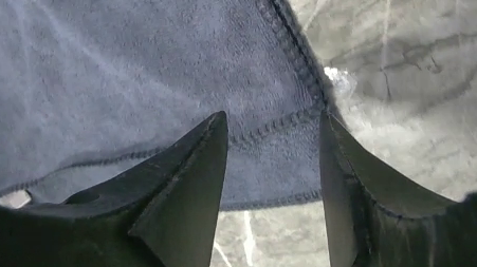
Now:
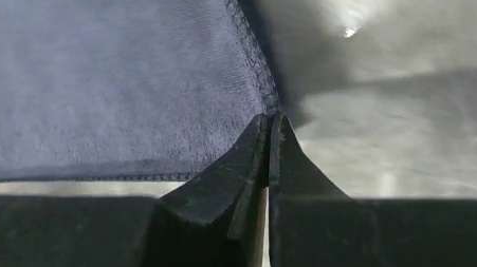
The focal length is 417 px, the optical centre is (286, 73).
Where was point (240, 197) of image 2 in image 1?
on the gripper
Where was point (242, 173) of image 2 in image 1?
on the gripper
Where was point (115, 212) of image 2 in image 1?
on the gripper
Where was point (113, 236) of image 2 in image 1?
on the gripper
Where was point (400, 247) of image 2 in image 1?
on the gripper
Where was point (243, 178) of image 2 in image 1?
on the gripper
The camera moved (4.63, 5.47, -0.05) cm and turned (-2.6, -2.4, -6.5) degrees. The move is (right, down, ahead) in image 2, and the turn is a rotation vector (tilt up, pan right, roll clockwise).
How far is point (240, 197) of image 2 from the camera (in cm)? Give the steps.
In image 1: it moves with the camera, so can't triangulate
Depth ≈ 7.9 cm
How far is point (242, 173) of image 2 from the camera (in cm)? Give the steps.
In image 1: it moves with the camera, so can't triangulate
Depth ≈ 9.2 cm
